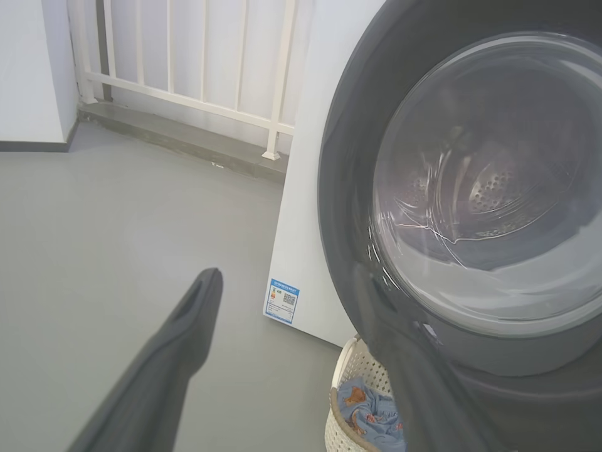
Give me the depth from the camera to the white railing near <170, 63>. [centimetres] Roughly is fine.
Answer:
150 cm
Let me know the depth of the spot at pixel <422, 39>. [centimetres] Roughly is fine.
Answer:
39 cm
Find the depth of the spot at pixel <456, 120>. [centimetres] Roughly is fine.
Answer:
47 cm
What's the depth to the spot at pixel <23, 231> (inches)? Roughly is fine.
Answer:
33 in
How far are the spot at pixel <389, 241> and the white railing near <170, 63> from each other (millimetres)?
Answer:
1478 mm
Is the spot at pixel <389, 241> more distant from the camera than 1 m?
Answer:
No
